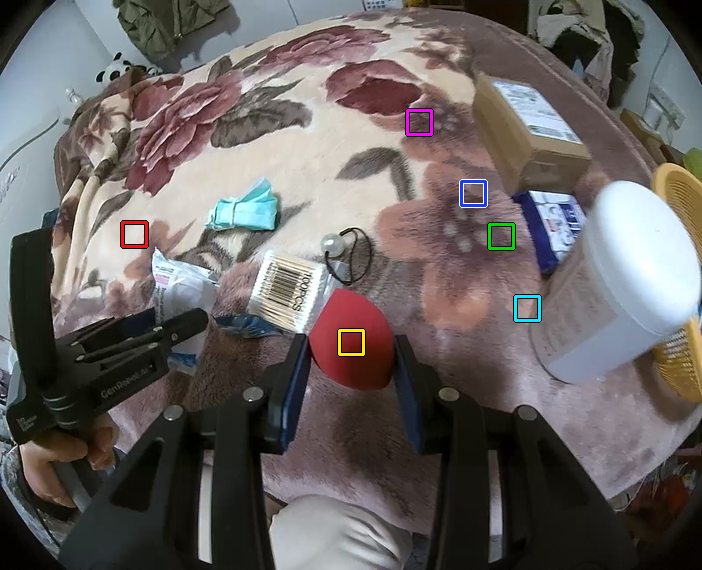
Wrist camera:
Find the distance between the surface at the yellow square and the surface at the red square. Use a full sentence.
The straight-line distance between the surface at the yellow square and the surface at the red square is 53.3 cm.
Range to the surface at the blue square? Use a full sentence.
The image puts the surface at the blue square at a depth of 25.5 cm.
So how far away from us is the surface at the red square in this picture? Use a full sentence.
Measured from the camera, the surface at the red square is 40.9 cm away.
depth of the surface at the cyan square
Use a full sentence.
The image puts the surface at the cyan square at a depth of 20.3 cm.
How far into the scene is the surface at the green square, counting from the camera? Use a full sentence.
From the lens, the surface at the green square is about 23.0 cm away.
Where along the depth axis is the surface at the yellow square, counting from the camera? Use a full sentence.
The distance between the camera and the surface at the yellow square comes out to 10.9 cm.
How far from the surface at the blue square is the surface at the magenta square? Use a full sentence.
The segment joining the surface at the magenta square and the surface at the blue square has a length of 14.7 cm.
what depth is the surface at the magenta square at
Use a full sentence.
The distance between the lens and the surface at the magenta square is 32.1 cm.
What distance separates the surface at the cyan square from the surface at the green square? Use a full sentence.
Measured point to point, the surface at the cyan square and the surface at the green square are 7.4 cm apart.
